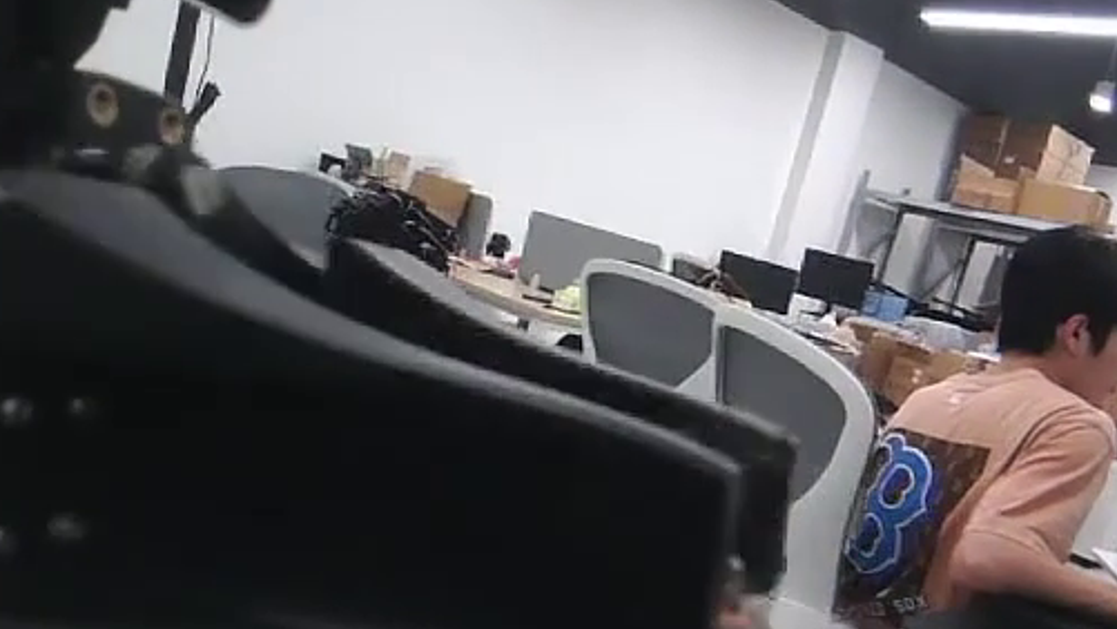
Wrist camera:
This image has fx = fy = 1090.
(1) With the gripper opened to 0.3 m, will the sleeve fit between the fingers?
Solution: yes
